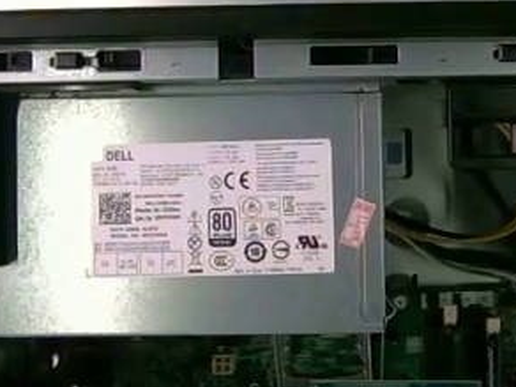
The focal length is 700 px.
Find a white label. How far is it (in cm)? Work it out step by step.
Pixel: (182, 209)
Edges: (95, 211), (331, 206)
Size in pixels = √((331 − 95)² + (211 − 206)²) = 236 px
True size ≈ 7.5 cm
Distance = focal length × true size ÷ size in pixels = 700 × 7.5 ÷ 236 = 22.2 cm
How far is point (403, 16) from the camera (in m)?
0.209
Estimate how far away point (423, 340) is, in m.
0.361
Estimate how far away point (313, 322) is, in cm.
22.2
